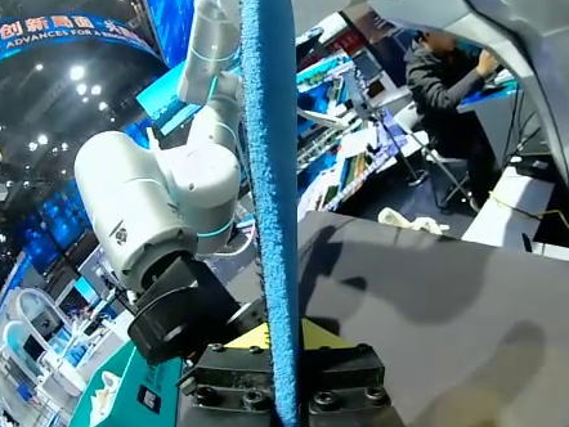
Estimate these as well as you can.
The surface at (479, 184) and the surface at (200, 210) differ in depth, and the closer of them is the surface at (200, 210).
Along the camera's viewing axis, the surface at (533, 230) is 17 in out.
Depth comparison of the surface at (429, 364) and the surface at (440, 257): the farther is the surface at (440, 257).
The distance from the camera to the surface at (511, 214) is 21 in.
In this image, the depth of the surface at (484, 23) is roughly 10 in.
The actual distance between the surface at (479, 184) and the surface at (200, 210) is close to 55 in.
